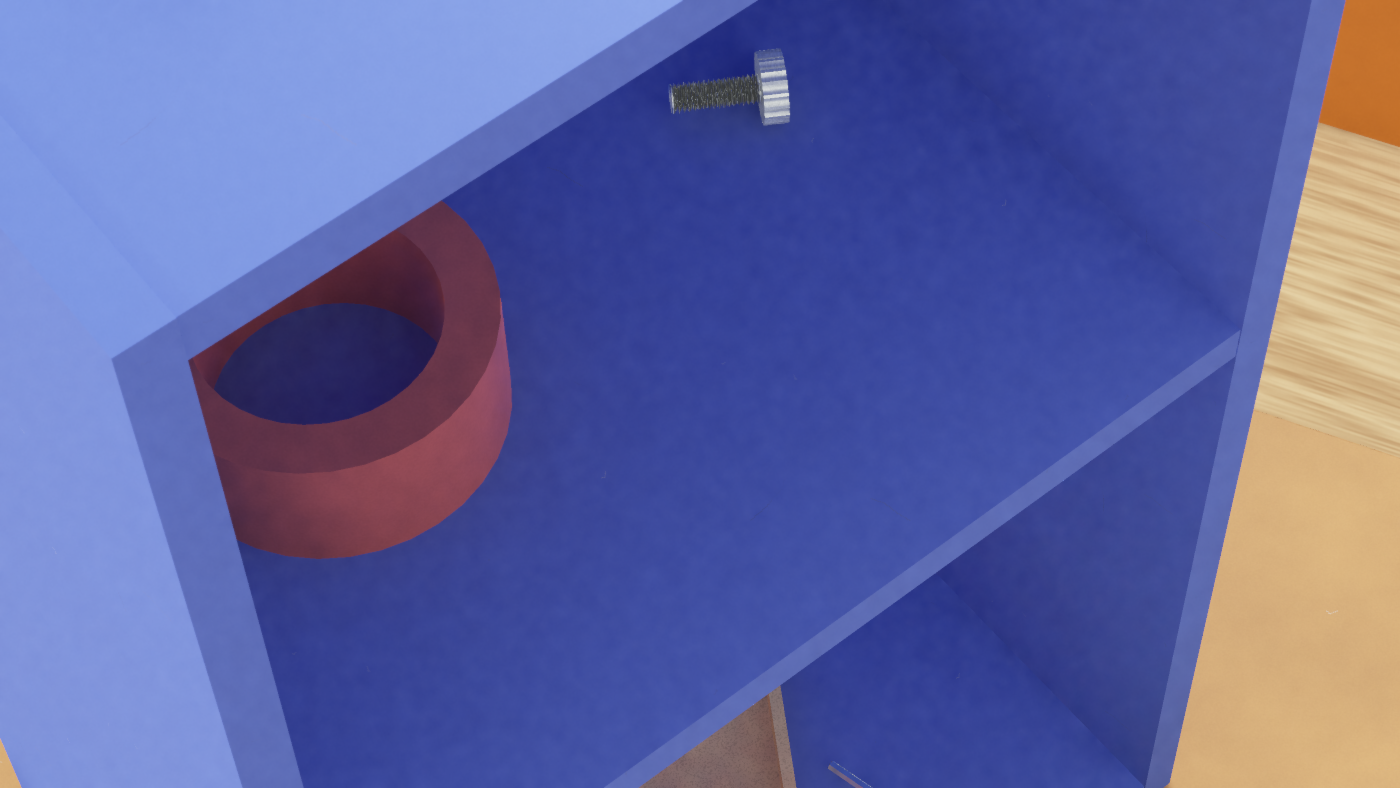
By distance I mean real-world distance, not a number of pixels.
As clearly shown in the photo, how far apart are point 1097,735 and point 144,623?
0.595 m

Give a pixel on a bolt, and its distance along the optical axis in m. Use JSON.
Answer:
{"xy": [742, 90], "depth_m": 1.046}

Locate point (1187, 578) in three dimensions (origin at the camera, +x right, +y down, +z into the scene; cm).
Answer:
(17.0, 6.4, 113.8)

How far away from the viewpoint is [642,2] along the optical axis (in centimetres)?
67.6

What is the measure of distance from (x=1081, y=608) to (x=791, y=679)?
5.30 inches

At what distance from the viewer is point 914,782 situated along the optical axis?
4.188ft

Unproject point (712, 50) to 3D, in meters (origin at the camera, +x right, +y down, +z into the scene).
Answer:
(0.004, -0.113, 1.074)

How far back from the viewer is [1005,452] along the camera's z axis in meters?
0.987

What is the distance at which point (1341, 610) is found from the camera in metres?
1.332

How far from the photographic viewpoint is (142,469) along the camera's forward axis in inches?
26.19

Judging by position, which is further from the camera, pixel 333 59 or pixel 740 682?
pixel 740 682

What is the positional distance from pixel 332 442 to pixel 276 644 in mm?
65

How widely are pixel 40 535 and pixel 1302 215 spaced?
1895mm

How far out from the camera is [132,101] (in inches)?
26.15

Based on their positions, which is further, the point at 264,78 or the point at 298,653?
the point at 298,653

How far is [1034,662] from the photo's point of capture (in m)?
1.295

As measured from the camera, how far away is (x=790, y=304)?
1018 mm

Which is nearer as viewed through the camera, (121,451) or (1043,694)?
(121,451)
